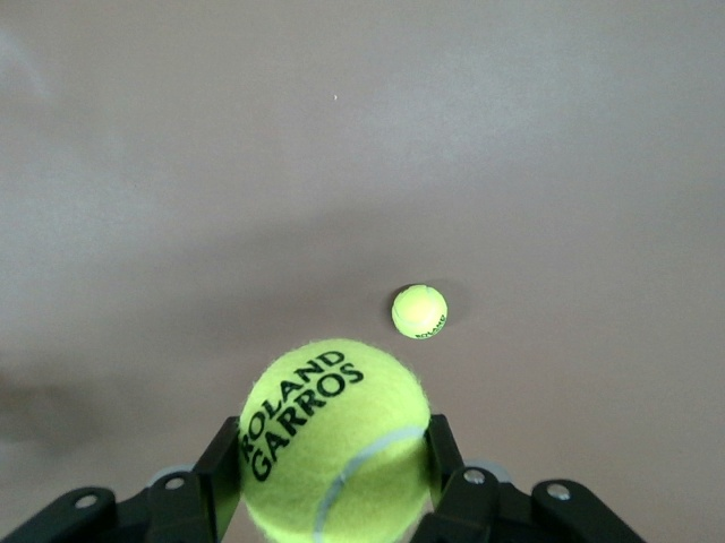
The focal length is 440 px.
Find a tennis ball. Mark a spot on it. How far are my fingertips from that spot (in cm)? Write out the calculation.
Where the fingertips would meet: pixel (336, 432), depth ~ 16.4 cm
Tennis ball: pixel (335, 415), depth ~ 12.0 cm
Forward = object depth - fingertip depth = 12.0 - 16.4 = -4.4 cm
Right of the fingertips ~ 0.3 cm
Down from the fingertips ~ -2.1 cm
Straight-line distance = sqrt(forward**2 + right**2 + down**2) = sqrt((-4.4)**2 + 0.3**2 + (-2.1)**2) = 4.9 cm
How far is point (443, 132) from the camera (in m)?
0.527
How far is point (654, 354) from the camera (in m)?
0.580
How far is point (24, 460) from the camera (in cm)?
67.4
